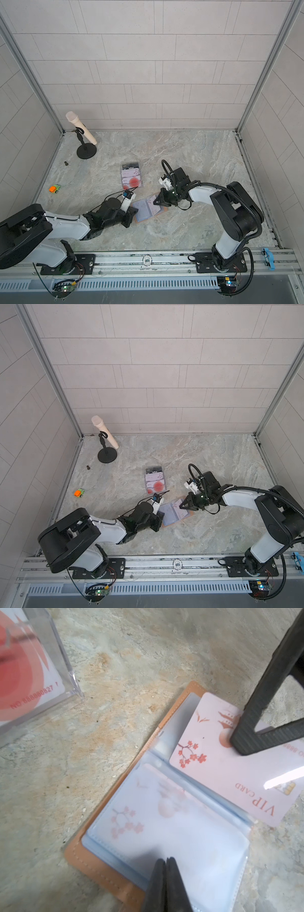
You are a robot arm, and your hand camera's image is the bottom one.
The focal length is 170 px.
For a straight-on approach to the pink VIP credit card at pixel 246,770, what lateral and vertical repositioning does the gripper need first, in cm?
right by 5.3 centimetres; up by 3.5 centimetres
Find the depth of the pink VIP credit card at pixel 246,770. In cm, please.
11.2 centimetres
